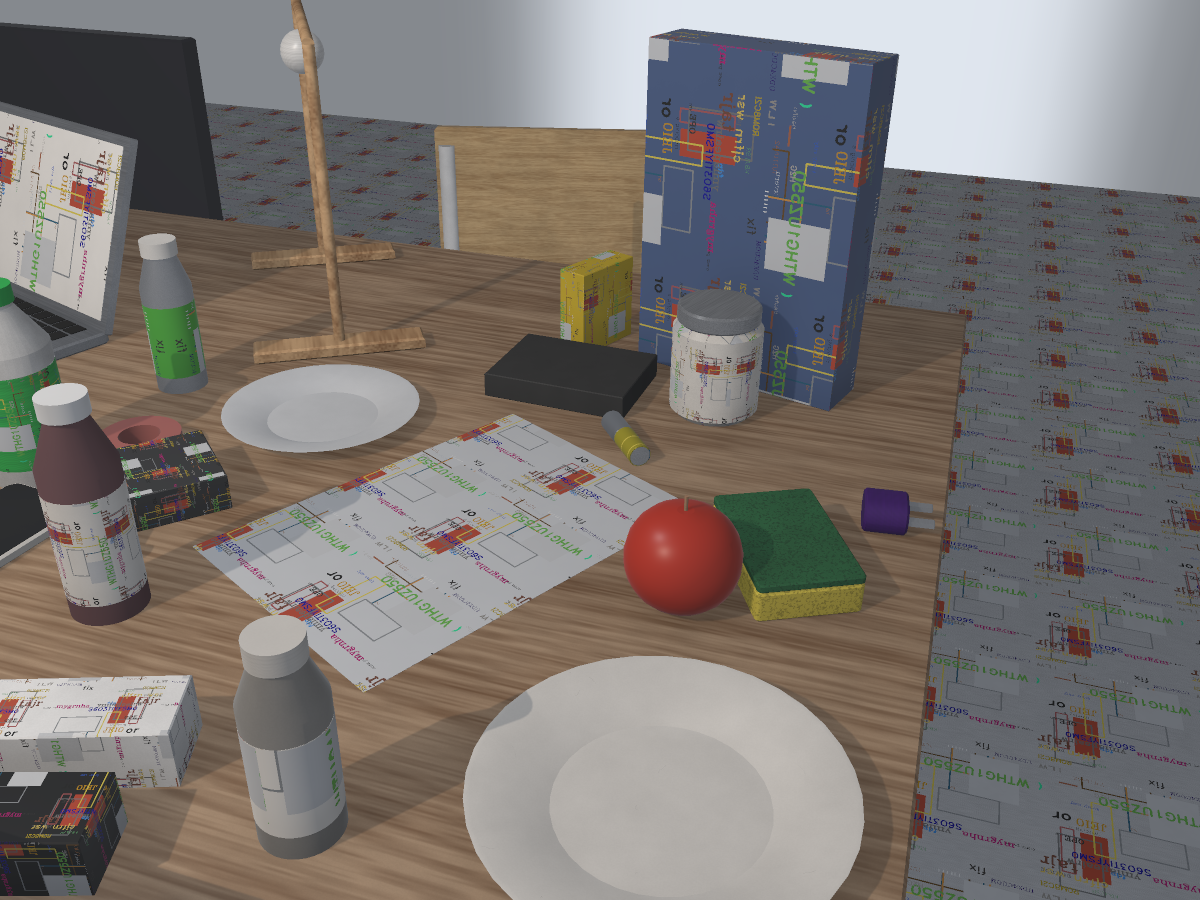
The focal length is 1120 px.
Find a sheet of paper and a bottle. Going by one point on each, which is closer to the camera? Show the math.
Sheet of paper: at (433, 544), depth ≈ 79.7 cm
Bottle: at (170, 317), depth ≈ 96.4 cm
Compare the depths: 79.7 < 96.4
Closer: sheet of paper
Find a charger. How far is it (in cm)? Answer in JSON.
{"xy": [891, 512], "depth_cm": 80.3}
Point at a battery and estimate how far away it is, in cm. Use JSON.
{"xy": [625, 438], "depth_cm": 90.4}
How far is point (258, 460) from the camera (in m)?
0.90
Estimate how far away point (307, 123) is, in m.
1.22
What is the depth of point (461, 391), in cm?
101.1
